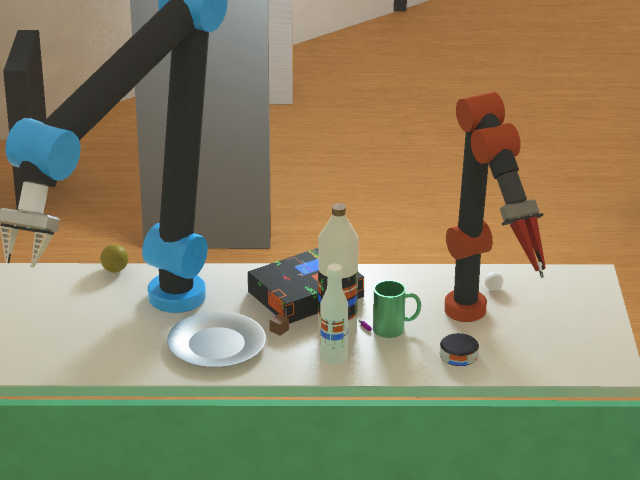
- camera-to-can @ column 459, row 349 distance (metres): 3.84
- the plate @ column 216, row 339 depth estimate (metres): 3.93
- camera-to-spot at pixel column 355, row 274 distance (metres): 3.88
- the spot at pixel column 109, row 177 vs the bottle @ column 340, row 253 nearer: bottle @ column 340, row 253
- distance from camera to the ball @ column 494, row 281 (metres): 4.08
